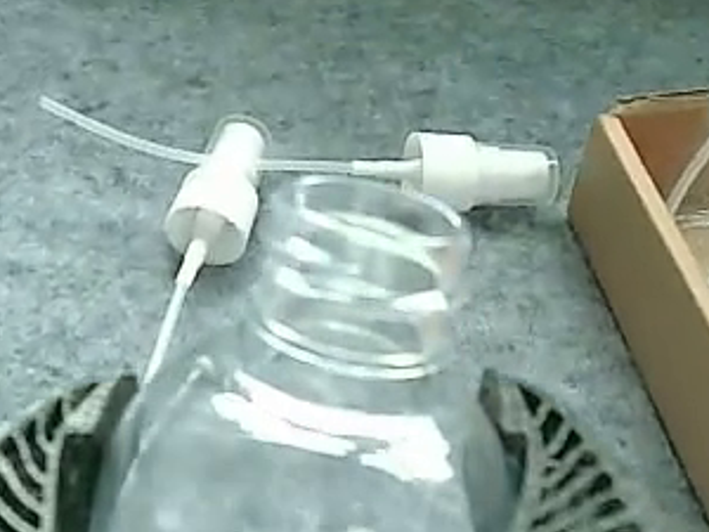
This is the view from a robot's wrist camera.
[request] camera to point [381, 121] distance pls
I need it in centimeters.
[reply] Maybe 33.6 centimeters.
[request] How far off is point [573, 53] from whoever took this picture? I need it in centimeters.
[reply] About 36.4 centimeters from the camera.
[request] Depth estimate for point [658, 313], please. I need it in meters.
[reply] Somewhere near 0.270 meters.
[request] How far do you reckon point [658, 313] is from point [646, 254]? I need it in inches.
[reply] roughly 0.6 inches
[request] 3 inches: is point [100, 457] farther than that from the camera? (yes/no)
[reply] yes
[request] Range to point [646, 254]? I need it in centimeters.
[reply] 27.3 centimeters from the camera.
